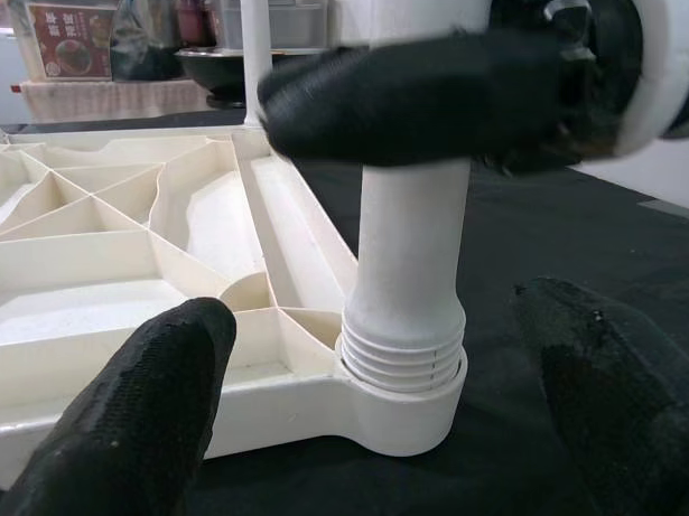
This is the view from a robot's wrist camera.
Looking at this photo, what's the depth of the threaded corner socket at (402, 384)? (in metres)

It's roughly 0.177 metres from the lens.

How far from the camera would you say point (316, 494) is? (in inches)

Looks like 6.5 inches.

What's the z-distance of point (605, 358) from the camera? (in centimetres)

It's 7.0 centimetres away.

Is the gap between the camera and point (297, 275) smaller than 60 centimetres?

Yep

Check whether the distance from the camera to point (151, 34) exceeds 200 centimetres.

Nope

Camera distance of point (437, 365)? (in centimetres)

Somewhere near 17.5 centimetres.

